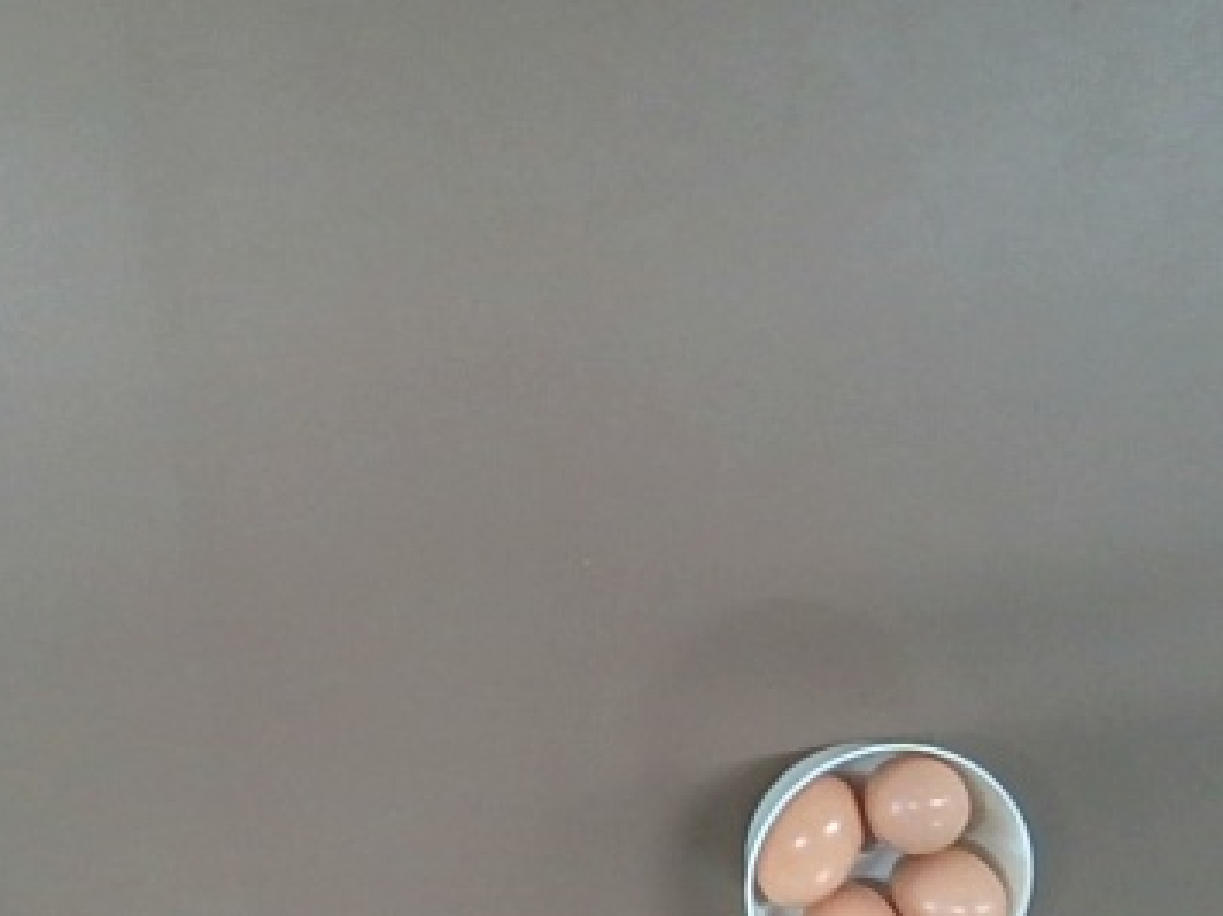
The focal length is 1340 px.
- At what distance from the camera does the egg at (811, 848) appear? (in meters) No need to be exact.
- Looks like 0.54 m.
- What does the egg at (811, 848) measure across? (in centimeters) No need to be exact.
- 5 cm, roughly.
